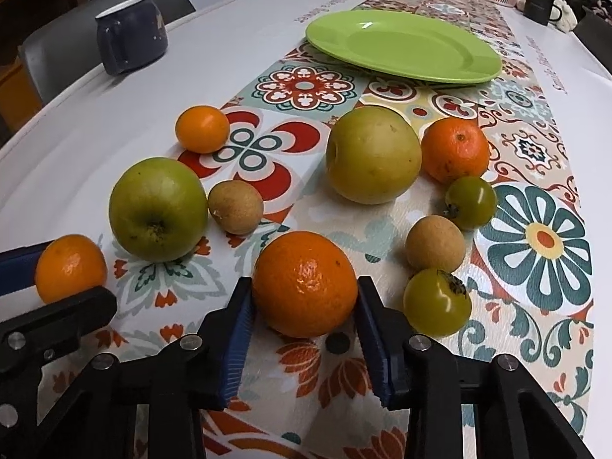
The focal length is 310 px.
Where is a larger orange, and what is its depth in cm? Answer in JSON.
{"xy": [305, 283], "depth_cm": 9.7}
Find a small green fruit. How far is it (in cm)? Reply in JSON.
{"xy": [437, 301], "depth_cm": 10.3}
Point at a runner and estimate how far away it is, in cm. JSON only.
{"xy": [539, 238], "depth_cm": 14.1}
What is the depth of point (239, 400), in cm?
10.2
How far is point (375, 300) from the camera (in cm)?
10.0
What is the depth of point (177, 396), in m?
0.056
